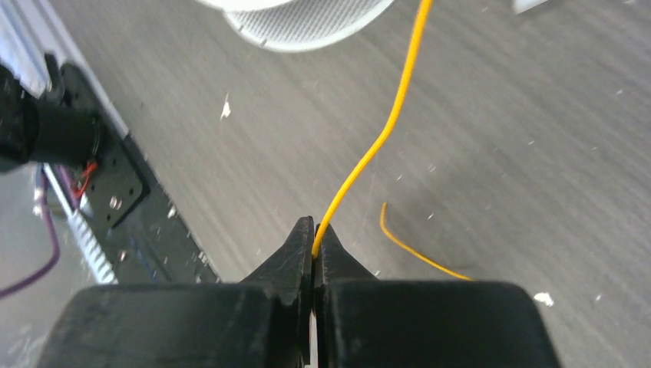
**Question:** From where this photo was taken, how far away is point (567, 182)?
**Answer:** Roughly 20.2 centimetres from the viewpoint.

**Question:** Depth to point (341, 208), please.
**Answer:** About 25.5 centimetres.

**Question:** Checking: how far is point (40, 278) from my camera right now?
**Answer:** Around 38.2 centimetres.

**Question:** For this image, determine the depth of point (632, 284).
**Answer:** The depth is 18.8 centimetres.

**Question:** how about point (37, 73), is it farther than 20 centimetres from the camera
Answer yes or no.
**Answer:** yes

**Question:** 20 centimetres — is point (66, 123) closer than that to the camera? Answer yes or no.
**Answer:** no

